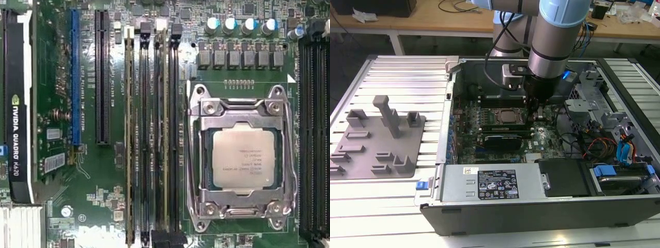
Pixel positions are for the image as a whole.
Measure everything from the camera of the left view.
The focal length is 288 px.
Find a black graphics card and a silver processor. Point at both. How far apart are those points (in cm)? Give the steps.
Black graphics card: pixel (17, 101), depth ≈ 12.8 cm
Silver processor: pixel (242, 160), depth ≈ 19.5 cm
Offset in the image plane ≈ 12.7 cm
Depth offset = 19.5 - 12.8 = 6.7 cm
Distance = sqrt(offset in the image plane^2 + depth offset^2) = sqrt(12.7^2 + 6.7^2) = 14.4 cm
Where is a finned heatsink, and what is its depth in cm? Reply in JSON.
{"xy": [8, 239], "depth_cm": 18.7}
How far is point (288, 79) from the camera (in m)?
0.204
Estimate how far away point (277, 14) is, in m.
0.203
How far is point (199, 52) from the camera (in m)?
0.197
